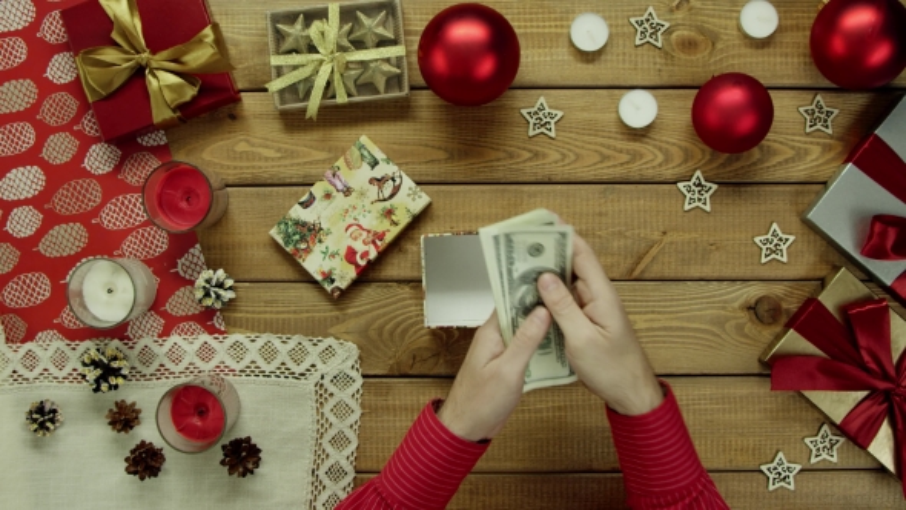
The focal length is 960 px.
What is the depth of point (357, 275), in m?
0.948
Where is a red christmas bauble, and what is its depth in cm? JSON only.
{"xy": [733, 112], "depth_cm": 89.1}
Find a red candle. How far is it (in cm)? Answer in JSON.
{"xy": [183, 197], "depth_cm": 95.0}
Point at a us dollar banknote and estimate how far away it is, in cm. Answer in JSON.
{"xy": [519, 284], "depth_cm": 81.6}
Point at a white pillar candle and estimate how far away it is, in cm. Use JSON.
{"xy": [108, 291], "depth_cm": 94.9}
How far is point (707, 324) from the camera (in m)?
0.960
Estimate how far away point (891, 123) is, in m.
0.934
